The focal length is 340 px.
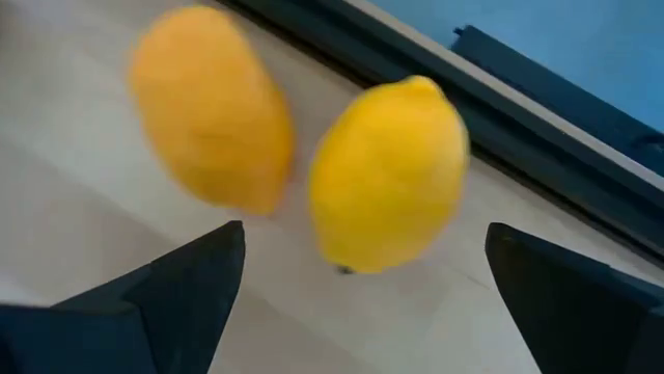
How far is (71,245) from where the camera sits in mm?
137

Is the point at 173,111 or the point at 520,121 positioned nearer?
the point at 173,111

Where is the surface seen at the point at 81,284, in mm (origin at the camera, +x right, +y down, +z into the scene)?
(-103, 41, 135)

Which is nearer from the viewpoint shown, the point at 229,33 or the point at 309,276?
the point at 229,33

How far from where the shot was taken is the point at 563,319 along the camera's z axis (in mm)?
74

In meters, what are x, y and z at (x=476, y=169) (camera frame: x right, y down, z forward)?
(0.064, -0.006, 0.147)

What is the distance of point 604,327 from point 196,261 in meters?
0.087

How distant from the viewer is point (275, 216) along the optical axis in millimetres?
142

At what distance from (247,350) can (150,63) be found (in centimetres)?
11.3

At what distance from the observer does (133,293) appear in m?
0.063

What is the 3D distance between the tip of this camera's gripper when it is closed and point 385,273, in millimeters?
39

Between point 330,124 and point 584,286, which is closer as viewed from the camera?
point 584,286

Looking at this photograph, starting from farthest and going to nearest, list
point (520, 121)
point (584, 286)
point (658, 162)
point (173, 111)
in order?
point (658, 162)
point (520, 121)
point (173, 111)
point (584, 286)

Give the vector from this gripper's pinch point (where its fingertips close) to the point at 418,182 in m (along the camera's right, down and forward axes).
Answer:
(0.017, -0.019, -0.005)

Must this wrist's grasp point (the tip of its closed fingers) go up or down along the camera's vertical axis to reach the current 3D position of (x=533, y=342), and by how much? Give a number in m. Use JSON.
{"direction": "down", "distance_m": 0.022}

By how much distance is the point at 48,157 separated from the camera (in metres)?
0.140

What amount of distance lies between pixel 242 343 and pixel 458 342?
0.090 meters

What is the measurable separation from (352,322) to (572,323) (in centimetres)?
8.4

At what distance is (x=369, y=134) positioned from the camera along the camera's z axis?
0.104 meters

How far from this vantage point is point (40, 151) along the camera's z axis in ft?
0.460

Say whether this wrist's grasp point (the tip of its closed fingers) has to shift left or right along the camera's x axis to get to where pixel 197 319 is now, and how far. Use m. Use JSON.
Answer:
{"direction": "left", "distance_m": 0.043}

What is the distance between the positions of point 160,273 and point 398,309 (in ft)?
0.329

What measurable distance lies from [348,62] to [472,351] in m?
0.131

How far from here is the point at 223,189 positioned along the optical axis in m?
0.113

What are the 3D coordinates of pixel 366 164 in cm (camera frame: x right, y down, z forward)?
(1.1, -0.6, 10.4)

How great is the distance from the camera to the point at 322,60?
145 millimetres

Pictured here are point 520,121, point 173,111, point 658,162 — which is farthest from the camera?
point 658,162
